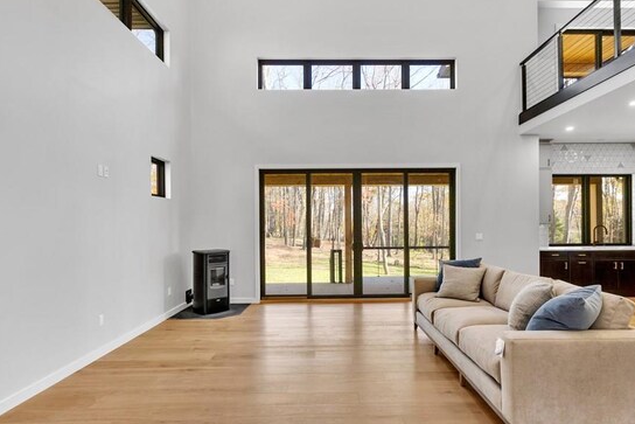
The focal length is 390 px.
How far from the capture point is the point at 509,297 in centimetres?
371

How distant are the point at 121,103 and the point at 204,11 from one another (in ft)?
10.6

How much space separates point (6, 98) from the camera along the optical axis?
9.91ft

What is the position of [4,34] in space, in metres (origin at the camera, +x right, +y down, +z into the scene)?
(-2.29, -1.30, 3.04)

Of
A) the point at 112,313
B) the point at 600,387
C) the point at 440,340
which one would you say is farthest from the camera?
the point at 112,313

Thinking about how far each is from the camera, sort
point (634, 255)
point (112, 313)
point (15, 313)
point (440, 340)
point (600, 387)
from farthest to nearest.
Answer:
point (634, 255) → point (112, 313) → point (440, 340) → point (15, 313) → point (600, 387)

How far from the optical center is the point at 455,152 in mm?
6887

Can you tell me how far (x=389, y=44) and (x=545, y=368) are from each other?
614 cm

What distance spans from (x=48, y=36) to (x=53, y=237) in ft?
5.64

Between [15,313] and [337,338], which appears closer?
[15,313]

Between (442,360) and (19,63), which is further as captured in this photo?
(442,360)

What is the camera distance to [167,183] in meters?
6.20

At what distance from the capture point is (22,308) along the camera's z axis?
3.09 metres

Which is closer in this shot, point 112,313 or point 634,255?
point 112,313

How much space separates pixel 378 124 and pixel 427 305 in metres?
3.74

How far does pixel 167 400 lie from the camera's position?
305 centimetres

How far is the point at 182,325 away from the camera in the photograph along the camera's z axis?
5.38 meters

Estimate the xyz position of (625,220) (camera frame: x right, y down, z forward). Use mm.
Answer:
(6025, 160, 7422)

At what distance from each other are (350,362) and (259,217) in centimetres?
373

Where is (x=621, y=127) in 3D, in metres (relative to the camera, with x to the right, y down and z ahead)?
(5.03, -1.39, 6.32)

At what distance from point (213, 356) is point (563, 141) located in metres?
7.28

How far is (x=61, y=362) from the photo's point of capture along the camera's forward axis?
3.51 meters

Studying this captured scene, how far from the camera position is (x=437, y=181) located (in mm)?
6966
